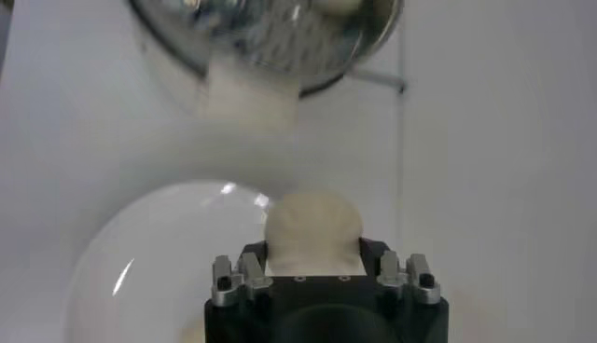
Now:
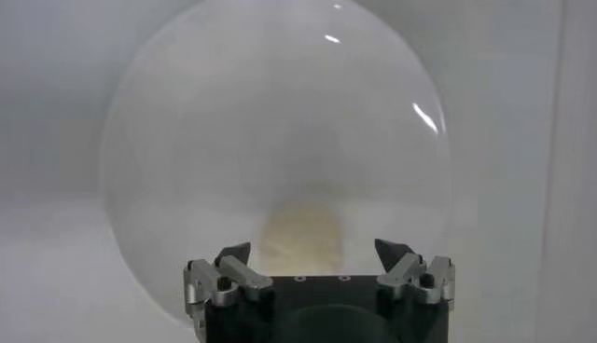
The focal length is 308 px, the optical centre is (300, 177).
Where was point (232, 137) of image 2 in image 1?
[161, 272]
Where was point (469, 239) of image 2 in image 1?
hidden
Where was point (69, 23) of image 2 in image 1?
[55, 206]
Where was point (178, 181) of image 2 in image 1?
[120, 306]
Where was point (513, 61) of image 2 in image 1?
[364, 203]
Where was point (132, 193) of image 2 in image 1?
[86, 318]
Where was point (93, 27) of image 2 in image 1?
[71, 207]
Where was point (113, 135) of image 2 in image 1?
[77, 282]
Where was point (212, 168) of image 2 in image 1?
[145, 294]
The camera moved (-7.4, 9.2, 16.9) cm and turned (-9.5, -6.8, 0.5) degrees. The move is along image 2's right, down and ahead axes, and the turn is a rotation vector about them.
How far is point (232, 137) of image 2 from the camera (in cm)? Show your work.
Same point in image 1: (161, 272)
Lens distortion: small
Corrected for the turn = (161, 272) rotated by (9.5, 6.8, -0.5) degrees = (208, 216)
Disparity in y = 216 − 137 = 79 px
Pixels from centre = 216 − 177 = 39 px
Depth = (focal length × move down − pixels from centre × move ahead) / disparity = (308 × 9.2 − 39 × 16.9) / 79 = (2833.6 − 659.1) / 79 = 2174.5 / 79 = 27.5 cm
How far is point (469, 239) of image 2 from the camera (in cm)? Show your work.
Same point in image 1: hidden, so can't triangulate
Depth by eye ≈ 35.6 cm
